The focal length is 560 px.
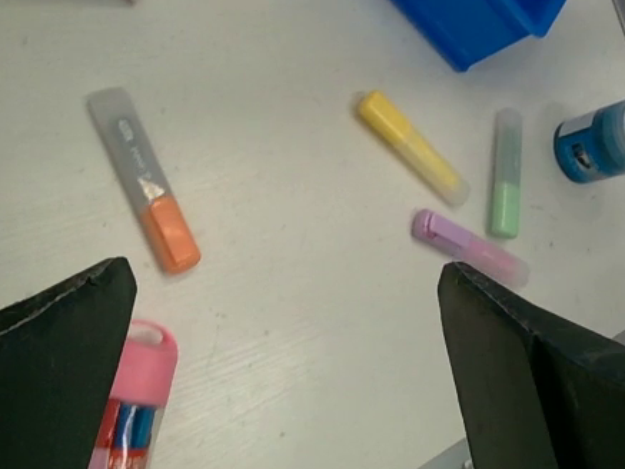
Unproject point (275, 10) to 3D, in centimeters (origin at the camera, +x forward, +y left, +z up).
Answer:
(40.9, 2.7, 16.6)

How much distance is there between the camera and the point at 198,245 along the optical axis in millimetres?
358

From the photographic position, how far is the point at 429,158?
0.439 m

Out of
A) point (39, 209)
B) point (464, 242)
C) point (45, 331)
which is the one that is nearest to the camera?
point (45, 331)

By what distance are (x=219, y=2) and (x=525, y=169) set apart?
1.007 feet

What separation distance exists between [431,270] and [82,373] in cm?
35.4

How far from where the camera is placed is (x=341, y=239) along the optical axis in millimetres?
409

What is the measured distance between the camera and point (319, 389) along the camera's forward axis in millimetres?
385

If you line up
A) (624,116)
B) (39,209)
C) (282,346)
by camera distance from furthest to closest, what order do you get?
1. (624,116)
2. (282,346)
3. (39,209)

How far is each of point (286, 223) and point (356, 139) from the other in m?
0.091

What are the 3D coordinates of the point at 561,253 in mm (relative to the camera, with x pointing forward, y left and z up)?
(518, -229, -17)

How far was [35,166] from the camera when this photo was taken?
1.043 feet

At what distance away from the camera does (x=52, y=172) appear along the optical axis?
1.056 ft

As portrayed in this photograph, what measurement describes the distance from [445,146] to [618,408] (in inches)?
16.57

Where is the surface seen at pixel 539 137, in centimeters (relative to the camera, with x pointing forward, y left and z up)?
(52.8, -21.5, 9.1)

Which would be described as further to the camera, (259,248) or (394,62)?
(394,62)

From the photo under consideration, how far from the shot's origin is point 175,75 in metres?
0.365

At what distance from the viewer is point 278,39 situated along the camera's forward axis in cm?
40.6

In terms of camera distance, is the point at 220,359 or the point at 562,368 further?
the point at 220,359

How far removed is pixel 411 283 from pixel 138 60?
0.253m

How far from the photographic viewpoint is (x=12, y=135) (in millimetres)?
314

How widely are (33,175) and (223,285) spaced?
0.131m
